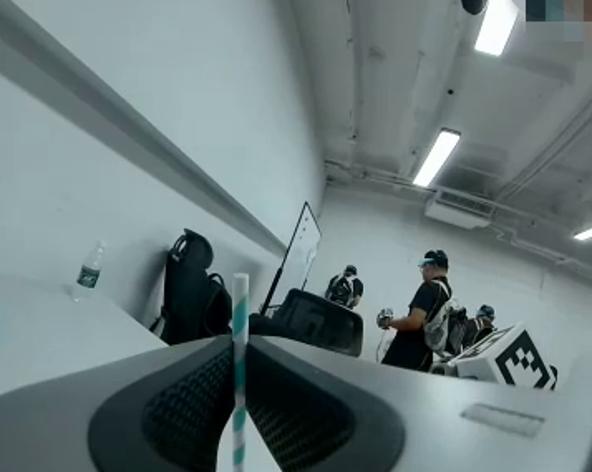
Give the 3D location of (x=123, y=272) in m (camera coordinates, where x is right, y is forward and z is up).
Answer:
(-0.877, 1.087, -0.204)

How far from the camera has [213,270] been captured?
1.995 meters

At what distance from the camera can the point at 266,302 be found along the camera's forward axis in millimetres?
1860

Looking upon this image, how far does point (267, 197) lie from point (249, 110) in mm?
873

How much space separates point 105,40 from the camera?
52.9cm

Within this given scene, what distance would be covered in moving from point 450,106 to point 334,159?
1838mm

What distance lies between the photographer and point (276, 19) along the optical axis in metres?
1.486

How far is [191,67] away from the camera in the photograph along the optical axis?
94.6 centimetres

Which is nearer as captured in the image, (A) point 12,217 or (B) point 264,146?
(A) point 12,217

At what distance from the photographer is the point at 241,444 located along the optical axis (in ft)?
0.342

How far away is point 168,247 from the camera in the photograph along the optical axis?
1.378 metres

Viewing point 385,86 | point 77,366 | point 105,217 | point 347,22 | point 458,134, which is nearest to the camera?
point 77,366

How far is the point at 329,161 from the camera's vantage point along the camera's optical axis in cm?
401.4

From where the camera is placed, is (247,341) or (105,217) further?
(105,217)

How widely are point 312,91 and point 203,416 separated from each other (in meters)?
3.080

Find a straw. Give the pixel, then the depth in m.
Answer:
(237, 308), 0.101 m

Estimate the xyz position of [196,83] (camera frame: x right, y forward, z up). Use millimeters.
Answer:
(-450, 1013, 743)

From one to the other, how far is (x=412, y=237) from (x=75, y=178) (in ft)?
14.968
